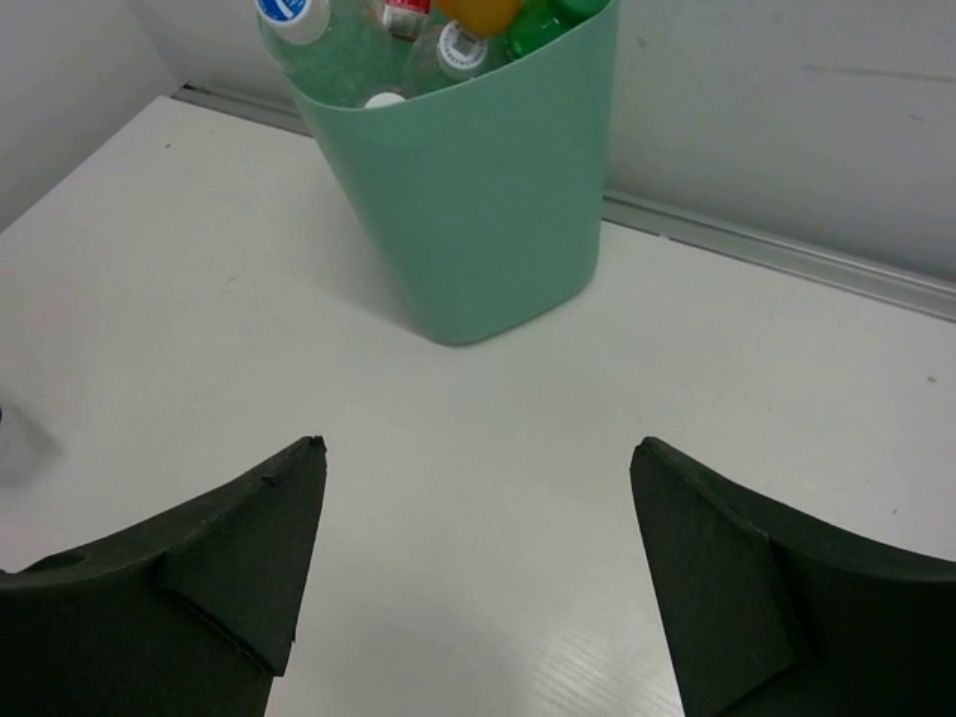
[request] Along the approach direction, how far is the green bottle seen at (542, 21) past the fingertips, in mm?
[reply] About 277 millimetres
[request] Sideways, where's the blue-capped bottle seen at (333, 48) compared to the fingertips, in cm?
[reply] Left: 8.2 centimetres
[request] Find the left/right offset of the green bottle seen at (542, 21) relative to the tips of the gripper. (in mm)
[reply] Right: 36 millimetres
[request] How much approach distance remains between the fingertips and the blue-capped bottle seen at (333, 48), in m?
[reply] About 0.271 metres
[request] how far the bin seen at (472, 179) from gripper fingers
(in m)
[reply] About 0.251 metres
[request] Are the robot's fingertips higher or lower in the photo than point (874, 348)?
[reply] Lower
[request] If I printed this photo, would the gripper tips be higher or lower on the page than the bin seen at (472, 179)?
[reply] Lower
